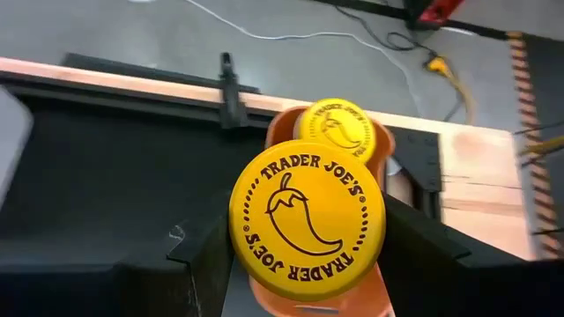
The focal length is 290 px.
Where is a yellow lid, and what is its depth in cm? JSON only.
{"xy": [336, 123], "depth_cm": 17.8}
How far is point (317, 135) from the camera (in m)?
0.174
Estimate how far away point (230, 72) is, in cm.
26.2
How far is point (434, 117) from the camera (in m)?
1.320
